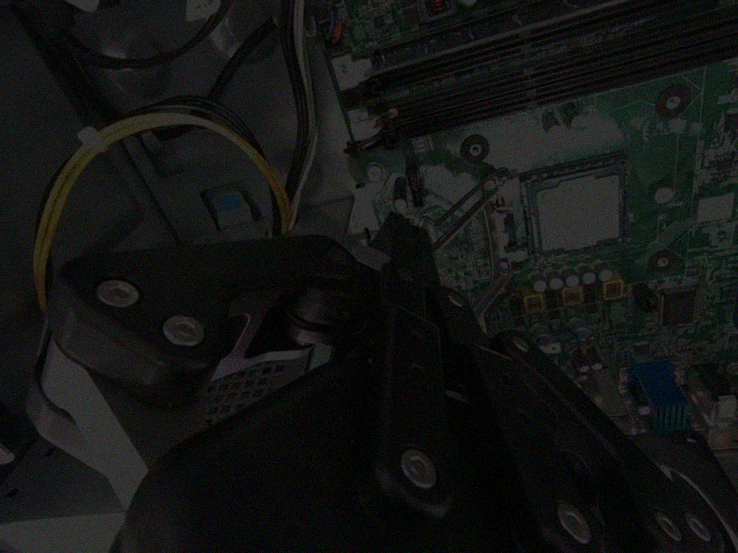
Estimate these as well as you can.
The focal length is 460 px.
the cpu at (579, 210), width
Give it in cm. approx. 4.0 cm
